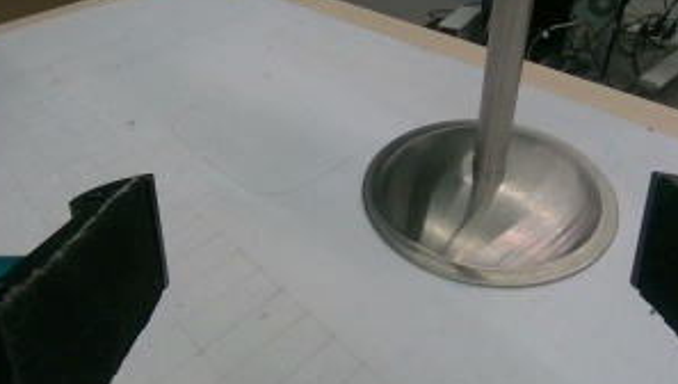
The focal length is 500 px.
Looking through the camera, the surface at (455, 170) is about 31.2 cm away.
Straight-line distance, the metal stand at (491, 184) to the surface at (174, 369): 19.8 cm.
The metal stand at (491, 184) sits 29.6 cm from the camera.
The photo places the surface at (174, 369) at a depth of 22.7 cm.
